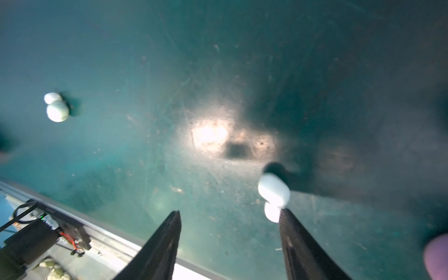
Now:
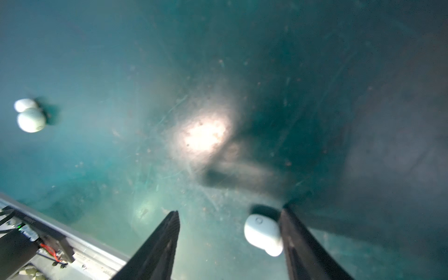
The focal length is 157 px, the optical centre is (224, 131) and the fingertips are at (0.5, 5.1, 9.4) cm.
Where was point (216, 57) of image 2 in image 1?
[212, 43]
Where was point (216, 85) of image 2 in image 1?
[213, 67]
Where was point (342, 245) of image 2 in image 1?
[327, 205]
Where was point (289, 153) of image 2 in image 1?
[276, 122]
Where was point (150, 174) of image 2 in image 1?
[159, 154]
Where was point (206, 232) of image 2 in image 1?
[209, 206]
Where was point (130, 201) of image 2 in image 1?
[142, 182]
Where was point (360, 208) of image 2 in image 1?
[340, 169]
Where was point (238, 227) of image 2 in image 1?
[237, 197]
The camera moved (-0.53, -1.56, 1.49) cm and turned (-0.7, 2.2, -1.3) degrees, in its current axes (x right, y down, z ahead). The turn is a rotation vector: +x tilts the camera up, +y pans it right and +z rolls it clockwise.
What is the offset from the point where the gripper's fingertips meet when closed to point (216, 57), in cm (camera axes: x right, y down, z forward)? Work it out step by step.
Match in image 1: (212, 43)
Lens distortion: small, but non-square pixels can throw off triangulation
Estimated depth ~ 7.5 cm
Right of the camera ~ -0.4 cm
Down from the camera ~ -3.2 cm
Offset = (right, down, depth) - fingertips = (-0.4, -3.2, 7.5) - (0.5, 5.1, 9.4) = (-0.9, -8.3, -1.9) cm
Is that point where the fingertips would close? no
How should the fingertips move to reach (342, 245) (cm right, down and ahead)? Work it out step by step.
Match in image 1: (327, 205)
Lens distortion: small
Corrected for the turn = (327, 205) rotated by (0.7, -2.2, 1.3) degrees = (316, 203)
Parallax in y = 203 - 245 = -42 px
Pixels from centre = 203 - 131 = 72 px
Depth = (focal length * move down - pixels from centre * move ahead) / parallax = (157 * (-1.56) - 72 * 1.49) / (-42) = (-244.92 - 107.28) / (-42) = -352.2 / (-42) = 8.4 cm
Right of the camera ~ 6.3 cm
Down from the camera ~ 5.7 cm
Offset = (right, down, depth) - fingertips = (6.3, 5.7, 8.4) - (0.5, 5.1, 9.4) = (5.8, 0.6, -1.0) cm
Is that point where the fingertips would close? no
